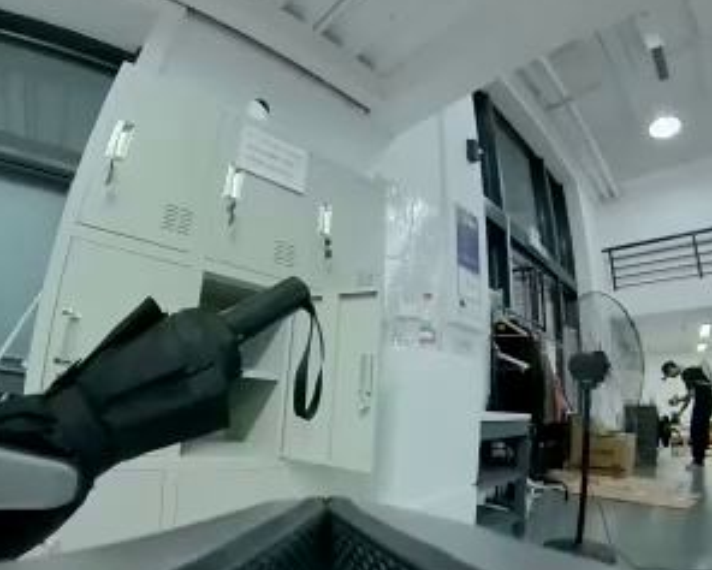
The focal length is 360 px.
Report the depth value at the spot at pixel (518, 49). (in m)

1.453 meters

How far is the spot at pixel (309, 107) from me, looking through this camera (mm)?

1781 millimeters

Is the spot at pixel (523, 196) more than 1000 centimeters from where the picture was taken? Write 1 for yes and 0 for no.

0

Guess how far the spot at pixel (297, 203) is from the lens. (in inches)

39.8 inches

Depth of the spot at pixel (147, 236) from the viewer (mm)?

720 millimeters

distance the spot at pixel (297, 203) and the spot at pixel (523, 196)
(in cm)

418.9 centimeters

